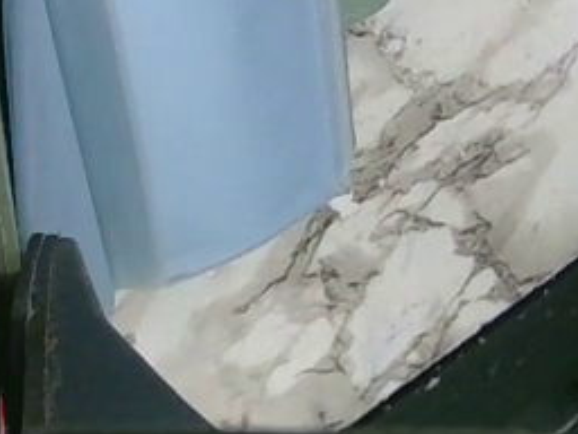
The z-distance from the camera to the spot at pixel (511,105) is three hundred twenty-one millimetres.
The z-distance from the camera to the spot at pixel (276,403) is two hundred eighty-one millimetres.
The z-distance from the camera to the spot at pixel (348,265) is two hundred eighty-five millimetres.
The z-distance from the camera to the spot at pixel (202,362) is two hundred fifty-four millimetres.
The z-distance from the camera to the spot at pixel (511,145) is three hundred twenty-eight millimetres.
The z-distance from the camera to the spot at pixel (348,310) is two hundred ninety-two millimetres.
By my estimate, the spot at pixel (384,356) is three hundred twelve millimetres from the camera.
